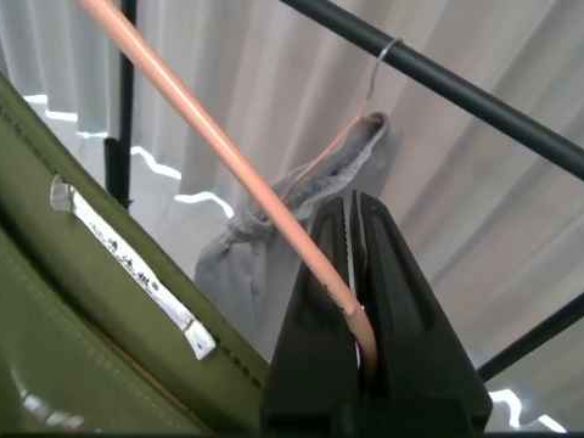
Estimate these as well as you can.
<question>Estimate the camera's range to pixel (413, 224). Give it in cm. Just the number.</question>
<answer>124.4</answer>
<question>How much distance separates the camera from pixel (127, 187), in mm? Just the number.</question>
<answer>809</answer>
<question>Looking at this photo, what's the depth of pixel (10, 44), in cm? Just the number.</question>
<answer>165.6</answer>
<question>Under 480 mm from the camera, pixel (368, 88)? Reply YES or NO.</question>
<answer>NO</answer>
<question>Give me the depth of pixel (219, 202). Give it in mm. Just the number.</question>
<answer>1715</answer>
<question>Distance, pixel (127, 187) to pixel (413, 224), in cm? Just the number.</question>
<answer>84.4</answer>
